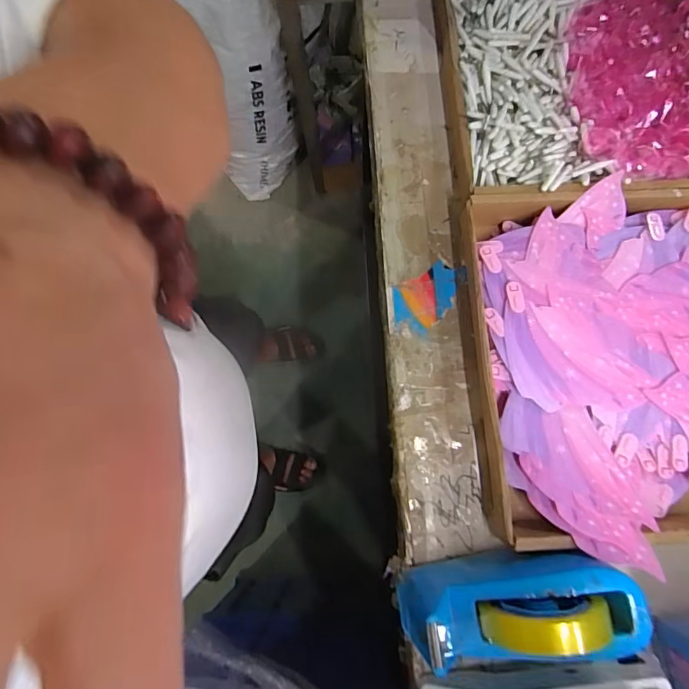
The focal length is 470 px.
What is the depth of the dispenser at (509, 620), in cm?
42.8
